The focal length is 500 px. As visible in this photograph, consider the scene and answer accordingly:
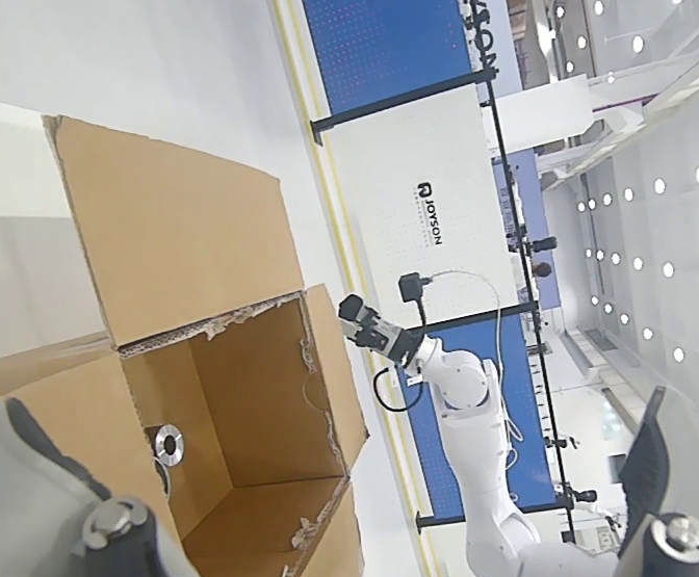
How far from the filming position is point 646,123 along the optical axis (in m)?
6.20

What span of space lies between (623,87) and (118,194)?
261.65 inches

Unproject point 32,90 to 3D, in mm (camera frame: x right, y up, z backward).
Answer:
(-767, 476, -1362)

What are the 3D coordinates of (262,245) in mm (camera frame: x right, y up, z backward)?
(-76, 36, -468)

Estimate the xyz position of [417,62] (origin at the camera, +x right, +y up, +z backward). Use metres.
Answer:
(0.407, 1.315, -3.121)

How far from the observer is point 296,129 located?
3.11 m

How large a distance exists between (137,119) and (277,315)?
140.5 centimetres

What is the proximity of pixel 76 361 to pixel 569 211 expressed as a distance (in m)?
7.77

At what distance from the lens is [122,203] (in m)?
0.31

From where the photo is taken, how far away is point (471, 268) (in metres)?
3.13

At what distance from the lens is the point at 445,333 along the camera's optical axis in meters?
3.23

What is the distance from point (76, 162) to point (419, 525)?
11.813 feet

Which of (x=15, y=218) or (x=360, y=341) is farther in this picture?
(x=360, y=341)

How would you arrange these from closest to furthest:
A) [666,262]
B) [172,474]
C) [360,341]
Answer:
[172,474]
[360,341]
[666,262]

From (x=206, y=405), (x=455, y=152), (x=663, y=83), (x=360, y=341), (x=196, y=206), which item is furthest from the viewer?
(x=663, y=83)

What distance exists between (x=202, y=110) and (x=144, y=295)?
200.1cm

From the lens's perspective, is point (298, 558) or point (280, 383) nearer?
point (298, 558)

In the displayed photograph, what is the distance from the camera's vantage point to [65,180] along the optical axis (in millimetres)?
271

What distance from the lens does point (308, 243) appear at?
2856 millimetres

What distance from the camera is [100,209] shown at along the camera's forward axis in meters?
0.29

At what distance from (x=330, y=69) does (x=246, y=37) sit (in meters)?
0.68

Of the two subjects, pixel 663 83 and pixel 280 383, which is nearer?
pixel 280 383

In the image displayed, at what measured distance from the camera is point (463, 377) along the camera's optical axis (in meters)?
0.77
